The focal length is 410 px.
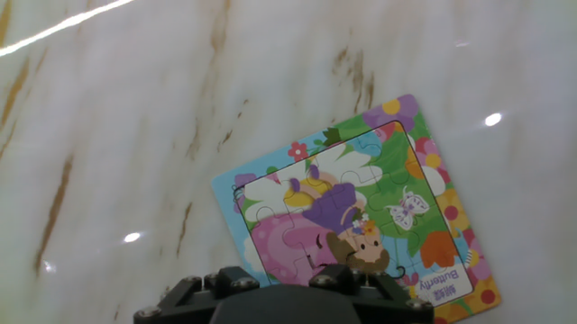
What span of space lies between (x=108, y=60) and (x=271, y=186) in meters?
0.147

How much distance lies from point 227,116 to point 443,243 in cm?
16.7

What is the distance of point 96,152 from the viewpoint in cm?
29.1

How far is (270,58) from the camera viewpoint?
0.281 m

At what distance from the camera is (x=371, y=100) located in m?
0.274

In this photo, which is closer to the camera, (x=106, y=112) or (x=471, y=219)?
(x=471, y=219)

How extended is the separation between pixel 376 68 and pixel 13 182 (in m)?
0.271

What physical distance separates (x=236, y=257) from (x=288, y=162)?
0.249 ft

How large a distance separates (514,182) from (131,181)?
0.850ft

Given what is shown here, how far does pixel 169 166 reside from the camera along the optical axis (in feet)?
0.940

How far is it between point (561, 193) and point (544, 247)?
36mm

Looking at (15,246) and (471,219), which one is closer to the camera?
(471,219)

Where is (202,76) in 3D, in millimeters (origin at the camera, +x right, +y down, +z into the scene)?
(-62, -57, 285)

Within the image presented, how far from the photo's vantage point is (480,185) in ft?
0.877

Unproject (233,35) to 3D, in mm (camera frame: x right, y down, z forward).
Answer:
(-40, -85, 283)

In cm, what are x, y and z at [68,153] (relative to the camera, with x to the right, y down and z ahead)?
(-16.0, -0.3, 29.3)

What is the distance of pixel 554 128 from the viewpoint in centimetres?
26.3

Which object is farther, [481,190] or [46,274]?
[46,274]

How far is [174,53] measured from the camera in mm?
287

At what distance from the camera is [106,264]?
11.44 inches

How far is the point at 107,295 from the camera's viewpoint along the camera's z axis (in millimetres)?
290
